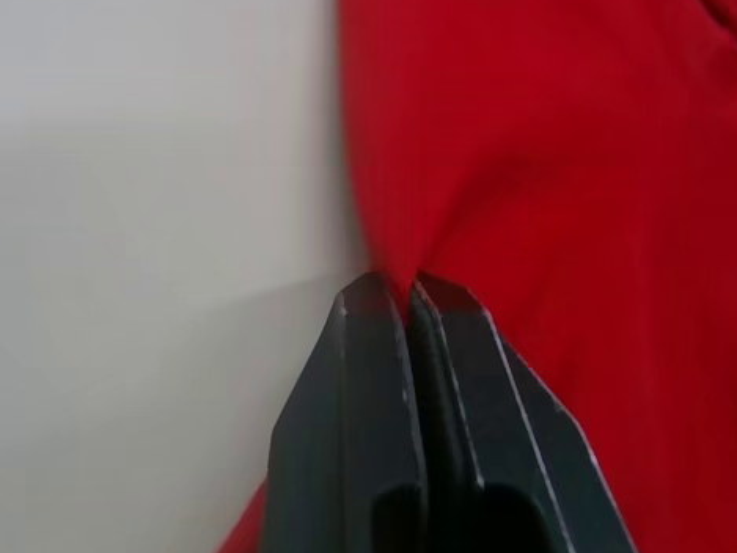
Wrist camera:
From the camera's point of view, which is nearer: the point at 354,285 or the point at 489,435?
the point at 489,435
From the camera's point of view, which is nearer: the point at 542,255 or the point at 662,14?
the point at 542,255
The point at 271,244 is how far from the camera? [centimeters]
~10.7 centimetres
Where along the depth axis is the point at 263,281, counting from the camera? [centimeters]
~10.3 centimetres
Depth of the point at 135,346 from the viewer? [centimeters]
~9.5 centimetres
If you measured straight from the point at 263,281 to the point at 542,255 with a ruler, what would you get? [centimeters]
~4.8 centimetres
